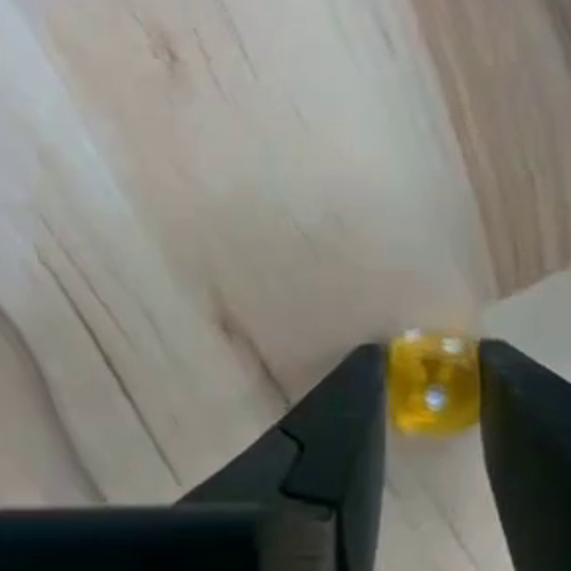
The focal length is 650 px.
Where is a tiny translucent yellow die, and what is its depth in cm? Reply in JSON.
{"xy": [435, 374], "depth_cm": 10.3}
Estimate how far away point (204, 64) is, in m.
0.099
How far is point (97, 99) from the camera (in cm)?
10.1
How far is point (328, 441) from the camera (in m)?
0.070
